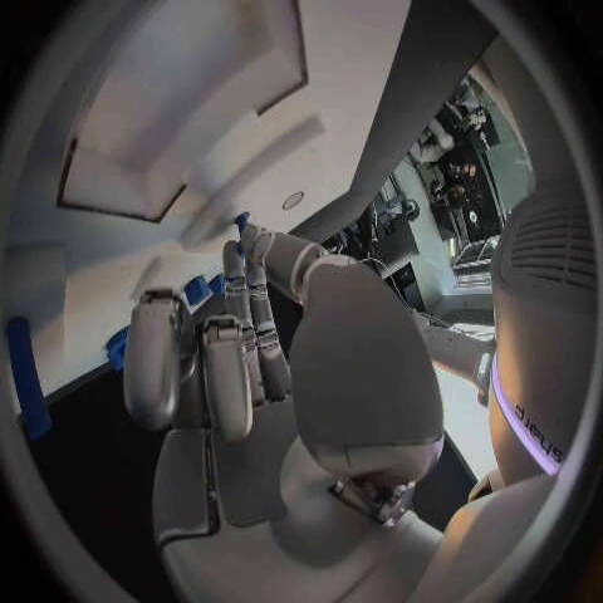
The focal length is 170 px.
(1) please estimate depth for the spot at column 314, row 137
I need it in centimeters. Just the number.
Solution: 8.9
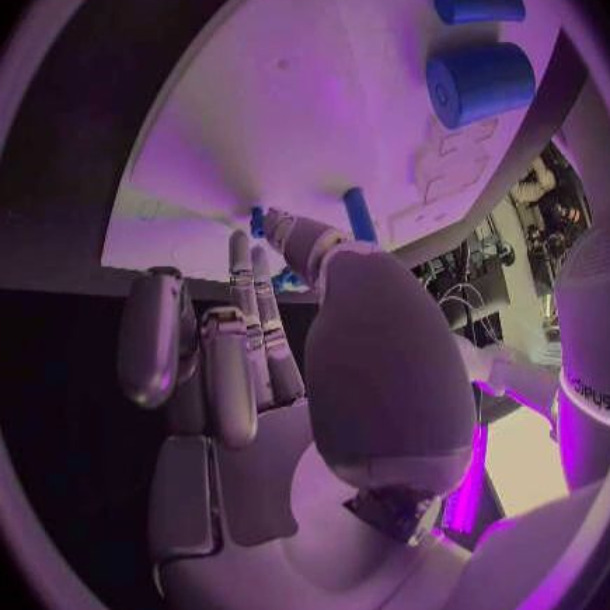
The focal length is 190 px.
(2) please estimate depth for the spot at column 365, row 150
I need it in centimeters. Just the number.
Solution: 10.9
